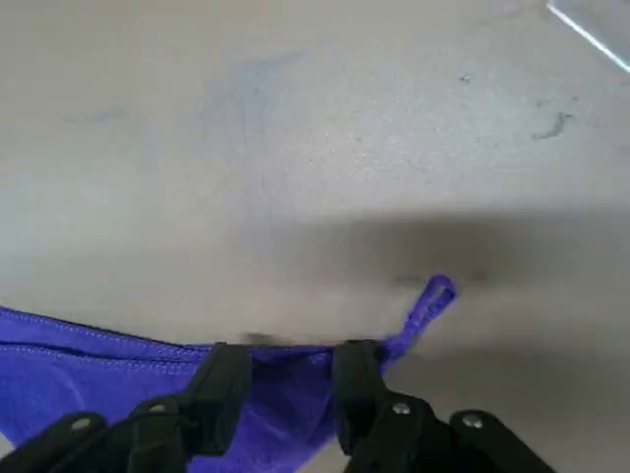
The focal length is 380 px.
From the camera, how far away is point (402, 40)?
5.97 inches

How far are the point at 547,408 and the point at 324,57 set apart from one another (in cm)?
17.0

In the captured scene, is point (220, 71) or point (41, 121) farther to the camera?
point (41, 121)

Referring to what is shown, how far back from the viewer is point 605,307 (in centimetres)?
14.1

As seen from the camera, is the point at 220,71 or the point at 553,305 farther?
the point at 220,71

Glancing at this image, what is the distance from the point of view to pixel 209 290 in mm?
187

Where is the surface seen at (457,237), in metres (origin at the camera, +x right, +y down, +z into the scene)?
(0.056, -0.001, 0.153)

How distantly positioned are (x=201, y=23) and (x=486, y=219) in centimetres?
15.4

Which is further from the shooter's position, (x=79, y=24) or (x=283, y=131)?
(x=79, y=24)

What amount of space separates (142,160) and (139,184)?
0.012m

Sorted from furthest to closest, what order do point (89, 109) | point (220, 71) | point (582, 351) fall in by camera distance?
1. point (89, 109)
2. point (220, 71)
3. point (582, 351)

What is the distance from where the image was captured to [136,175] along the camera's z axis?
19.3cm

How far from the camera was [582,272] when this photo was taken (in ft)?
0.466

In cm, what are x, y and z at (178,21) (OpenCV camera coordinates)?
(-6.6, -10.3, 17.8)

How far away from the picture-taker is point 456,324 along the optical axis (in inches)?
6.16

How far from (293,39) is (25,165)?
167 millimetres

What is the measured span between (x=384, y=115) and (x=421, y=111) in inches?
0.59

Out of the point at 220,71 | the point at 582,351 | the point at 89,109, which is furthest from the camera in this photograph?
the point at 89,109

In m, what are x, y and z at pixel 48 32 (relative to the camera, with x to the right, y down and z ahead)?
(-0.141, -0.110, 0.199)

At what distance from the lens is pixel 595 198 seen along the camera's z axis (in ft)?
0.455

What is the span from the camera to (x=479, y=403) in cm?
15.7

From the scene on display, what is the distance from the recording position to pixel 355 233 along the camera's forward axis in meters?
0.165

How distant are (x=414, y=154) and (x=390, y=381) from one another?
3.87 inches
